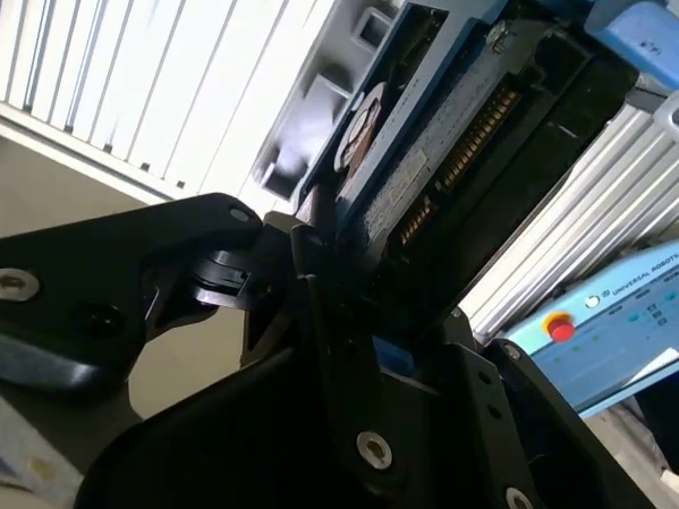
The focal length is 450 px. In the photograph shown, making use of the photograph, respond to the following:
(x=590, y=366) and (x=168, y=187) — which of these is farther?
(x=590, y=366)

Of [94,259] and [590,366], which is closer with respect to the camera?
[94,259]

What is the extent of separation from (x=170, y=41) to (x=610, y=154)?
46.6 cm

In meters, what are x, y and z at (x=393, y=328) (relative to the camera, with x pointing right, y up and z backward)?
(0.014, -0.018, -0.111)

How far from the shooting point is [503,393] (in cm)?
9.0

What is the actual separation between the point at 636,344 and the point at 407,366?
606 mm

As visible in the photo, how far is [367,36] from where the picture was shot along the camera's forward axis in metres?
0.386

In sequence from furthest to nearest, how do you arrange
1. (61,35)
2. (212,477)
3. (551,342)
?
(551,342) → (61,35) → (212,477)

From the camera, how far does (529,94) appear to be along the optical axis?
0.088m

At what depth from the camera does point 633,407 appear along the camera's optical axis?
3.036ft

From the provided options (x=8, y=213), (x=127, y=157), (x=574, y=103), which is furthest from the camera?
(x=8, y=213)

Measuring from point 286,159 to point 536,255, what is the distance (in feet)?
1.063

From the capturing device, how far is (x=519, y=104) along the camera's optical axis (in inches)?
3.52

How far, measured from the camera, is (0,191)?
136.6 cm

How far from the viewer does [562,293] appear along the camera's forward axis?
0.546 meters

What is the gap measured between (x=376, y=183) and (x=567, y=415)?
74 millimetres

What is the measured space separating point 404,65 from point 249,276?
0.308 feet

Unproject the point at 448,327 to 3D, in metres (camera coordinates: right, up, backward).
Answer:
(0.028, -0.018, -0.113)

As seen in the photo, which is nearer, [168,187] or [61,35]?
[61,35]

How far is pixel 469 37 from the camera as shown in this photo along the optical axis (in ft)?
0.356

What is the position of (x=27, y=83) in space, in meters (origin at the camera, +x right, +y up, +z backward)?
(-0.305, 0.167, -0.440)

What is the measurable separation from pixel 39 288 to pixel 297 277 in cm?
4.8

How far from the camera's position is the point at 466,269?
0.102 meters
